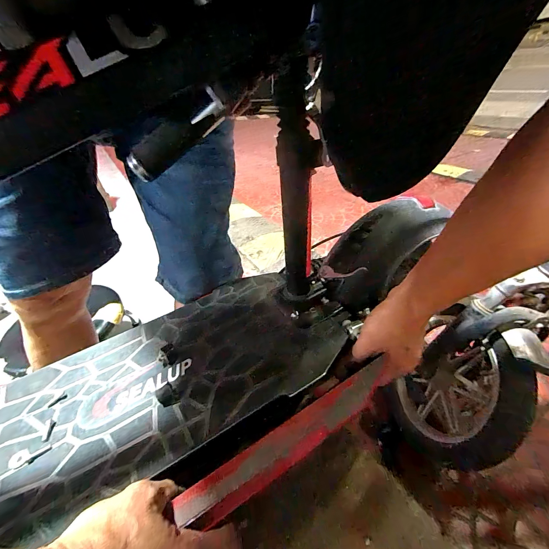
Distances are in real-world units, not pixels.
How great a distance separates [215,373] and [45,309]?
0.323 meters

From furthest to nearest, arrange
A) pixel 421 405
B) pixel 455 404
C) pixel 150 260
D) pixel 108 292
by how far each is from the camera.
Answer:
pixel 150 260 > pixel 108 292 > pixel 421 405 > pixel 455 404

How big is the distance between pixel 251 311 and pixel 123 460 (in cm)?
22.1

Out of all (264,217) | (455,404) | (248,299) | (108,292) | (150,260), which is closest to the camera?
(248,299)

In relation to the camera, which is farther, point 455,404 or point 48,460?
point 455,404

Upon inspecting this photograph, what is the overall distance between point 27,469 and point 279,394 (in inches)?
9.96

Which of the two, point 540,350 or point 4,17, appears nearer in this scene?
point 4,17

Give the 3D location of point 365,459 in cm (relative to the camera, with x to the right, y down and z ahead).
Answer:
(10.3, 21.0, 32.4)

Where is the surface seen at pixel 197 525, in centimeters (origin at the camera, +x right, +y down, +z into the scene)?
(-6.4, 20.8, 23.8)

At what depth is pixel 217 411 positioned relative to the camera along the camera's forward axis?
306 millimetres

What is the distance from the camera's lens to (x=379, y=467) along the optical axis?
317mm

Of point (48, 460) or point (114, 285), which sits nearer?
point (48, 460)

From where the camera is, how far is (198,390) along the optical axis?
325mm

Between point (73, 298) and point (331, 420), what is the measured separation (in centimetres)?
46.3

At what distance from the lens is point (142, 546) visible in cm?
19.5

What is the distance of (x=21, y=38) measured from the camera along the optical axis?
0.186 metres

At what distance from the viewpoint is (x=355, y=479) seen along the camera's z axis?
1.022 feet

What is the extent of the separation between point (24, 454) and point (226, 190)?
390mm

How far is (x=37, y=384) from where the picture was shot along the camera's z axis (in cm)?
35.4

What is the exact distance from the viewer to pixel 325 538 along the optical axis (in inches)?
10.87

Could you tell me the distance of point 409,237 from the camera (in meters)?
0.414

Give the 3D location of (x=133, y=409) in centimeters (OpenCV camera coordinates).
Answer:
(-15.5, 14.8, 31.5)

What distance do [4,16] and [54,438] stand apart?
0.356 m
